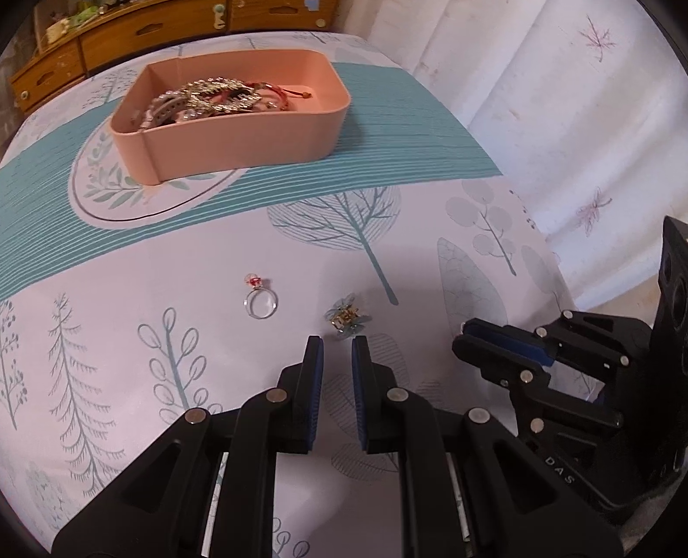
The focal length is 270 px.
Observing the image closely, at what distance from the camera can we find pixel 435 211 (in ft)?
0.651

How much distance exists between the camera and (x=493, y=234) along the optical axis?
0.682ft

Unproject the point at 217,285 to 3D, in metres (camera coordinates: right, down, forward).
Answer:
(-0.070, 0.004, 0.137)

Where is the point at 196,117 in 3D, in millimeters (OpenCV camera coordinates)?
(-103, -114, 142)

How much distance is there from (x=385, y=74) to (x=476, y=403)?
39.0 centimetres

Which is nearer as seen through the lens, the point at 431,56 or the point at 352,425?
the point at 352,425

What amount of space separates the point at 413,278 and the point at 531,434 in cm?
11.8

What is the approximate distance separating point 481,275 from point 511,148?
0.934 ft

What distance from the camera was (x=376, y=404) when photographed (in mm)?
78

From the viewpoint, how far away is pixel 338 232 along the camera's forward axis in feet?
0.550

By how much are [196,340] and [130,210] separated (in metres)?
0.106

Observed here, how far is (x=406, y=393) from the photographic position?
0.079m

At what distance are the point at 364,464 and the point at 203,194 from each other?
19.2 cm

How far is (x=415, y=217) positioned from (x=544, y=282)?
0.152 metres

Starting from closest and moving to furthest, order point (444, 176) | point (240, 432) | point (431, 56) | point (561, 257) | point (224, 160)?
point (240, 432), point (224, 160), point (444, 176), point (561, 257), point (431, 56)

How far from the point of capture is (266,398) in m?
0.078

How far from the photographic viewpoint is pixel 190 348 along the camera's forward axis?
121 millimetres

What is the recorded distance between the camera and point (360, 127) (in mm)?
218

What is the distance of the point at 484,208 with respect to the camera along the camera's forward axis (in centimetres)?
21.8

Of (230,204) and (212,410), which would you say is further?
(230,204)

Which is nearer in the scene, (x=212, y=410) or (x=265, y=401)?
(x=265, y=401)

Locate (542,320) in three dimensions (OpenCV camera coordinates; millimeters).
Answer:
(176, 38, 189)

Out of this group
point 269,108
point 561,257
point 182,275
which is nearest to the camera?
point 182,275
